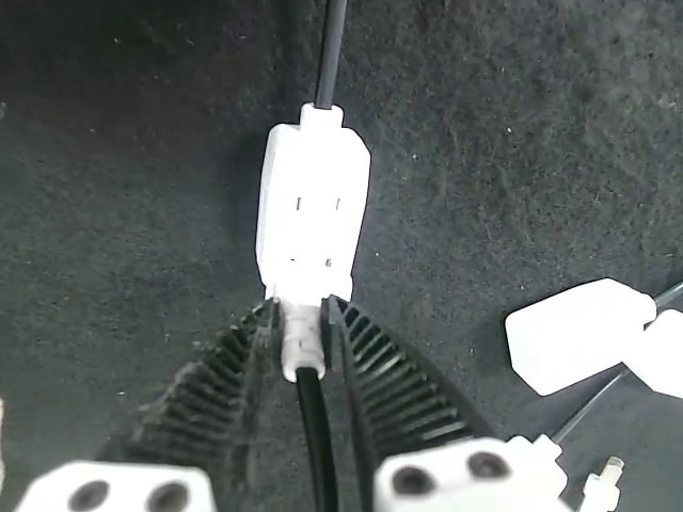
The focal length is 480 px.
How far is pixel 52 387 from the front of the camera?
0.171 m

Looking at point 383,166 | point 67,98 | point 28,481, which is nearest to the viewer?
point 67,98

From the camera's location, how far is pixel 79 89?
5.33 inches

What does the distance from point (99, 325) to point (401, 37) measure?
13.5cm

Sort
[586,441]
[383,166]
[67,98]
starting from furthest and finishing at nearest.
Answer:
[586,441]
[383,166]
[67,98]

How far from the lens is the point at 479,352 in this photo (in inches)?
7.72

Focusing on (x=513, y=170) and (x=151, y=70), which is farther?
(x=513, y=170)

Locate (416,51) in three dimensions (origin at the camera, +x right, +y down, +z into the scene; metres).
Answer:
(0.024, -0.059, 0.146)

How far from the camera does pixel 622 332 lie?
0.180 m

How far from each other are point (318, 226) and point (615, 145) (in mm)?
110

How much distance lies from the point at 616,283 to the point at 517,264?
40 millimetres

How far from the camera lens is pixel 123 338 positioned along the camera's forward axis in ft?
0.551

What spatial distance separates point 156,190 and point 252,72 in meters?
0.046

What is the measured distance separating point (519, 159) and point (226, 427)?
0.423 ft

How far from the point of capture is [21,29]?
0.128 metres

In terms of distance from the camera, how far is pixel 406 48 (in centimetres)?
14.5

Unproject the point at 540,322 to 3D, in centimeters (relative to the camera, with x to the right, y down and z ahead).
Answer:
(7.4, 2.6, 17.6)

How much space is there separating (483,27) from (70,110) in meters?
0.122

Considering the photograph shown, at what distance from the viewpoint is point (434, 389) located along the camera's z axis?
0.094 m

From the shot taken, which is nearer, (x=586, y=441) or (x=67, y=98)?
(x=67, y=98)

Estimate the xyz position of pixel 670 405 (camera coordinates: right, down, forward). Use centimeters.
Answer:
(15.8, 7.4, 22.9)

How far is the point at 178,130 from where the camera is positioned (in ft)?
0.471
